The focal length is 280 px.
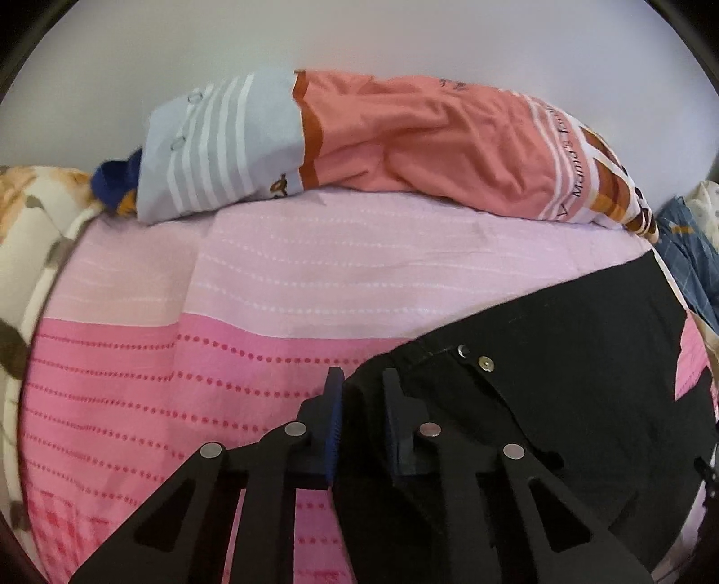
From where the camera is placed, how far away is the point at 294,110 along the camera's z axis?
17.8 cm

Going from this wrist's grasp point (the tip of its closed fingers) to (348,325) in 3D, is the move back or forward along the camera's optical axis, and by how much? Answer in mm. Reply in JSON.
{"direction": "forward", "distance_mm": 35}

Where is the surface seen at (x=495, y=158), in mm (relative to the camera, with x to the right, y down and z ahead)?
(137, -148, 227)

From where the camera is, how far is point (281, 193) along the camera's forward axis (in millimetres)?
212

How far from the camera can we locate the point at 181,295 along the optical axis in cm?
15.1

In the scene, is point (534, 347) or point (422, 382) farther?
point (534, 347)

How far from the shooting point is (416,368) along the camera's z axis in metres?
0.143

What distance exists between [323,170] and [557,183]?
263mm

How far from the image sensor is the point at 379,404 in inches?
4.72

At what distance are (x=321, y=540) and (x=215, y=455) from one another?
0.082 metres

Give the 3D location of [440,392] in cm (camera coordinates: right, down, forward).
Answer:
(4.2, 4.7, 13.7)

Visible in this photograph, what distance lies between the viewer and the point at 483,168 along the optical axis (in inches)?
9.01

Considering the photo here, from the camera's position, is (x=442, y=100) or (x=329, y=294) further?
(x=442, y=100)

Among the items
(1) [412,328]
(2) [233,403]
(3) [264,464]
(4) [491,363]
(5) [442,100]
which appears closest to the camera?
(3) [264,464]

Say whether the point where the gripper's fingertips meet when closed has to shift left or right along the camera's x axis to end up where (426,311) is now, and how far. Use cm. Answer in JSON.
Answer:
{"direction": "right", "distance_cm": 4.4}

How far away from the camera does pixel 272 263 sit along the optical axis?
0.586ft

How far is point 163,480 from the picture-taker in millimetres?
91

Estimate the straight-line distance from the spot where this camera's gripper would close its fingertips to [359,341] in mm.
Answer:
33

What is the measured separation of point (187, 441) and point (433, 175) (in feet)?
0.916

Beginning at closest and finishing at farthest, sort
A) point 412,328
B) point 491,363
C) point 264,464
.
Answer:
point 264,464 < point 491,363 < point 412,328

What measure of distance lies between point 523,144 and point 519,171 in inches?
1.35

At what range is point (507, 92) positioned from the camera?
0.240 m

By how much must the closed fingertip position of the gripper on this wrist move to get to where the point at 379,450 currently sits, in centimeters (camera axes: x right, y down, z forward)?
(0.9, 3.2, -1.8)

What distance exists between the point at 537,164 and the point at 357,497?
0.338 m

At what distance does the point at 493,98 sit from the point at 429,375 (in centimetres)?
31.0

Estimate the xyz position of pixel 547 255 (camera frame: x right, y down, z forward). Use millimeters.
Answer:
(201, -52, 244)

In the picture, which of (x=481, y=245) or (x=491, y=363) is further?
(x=481, y=245)
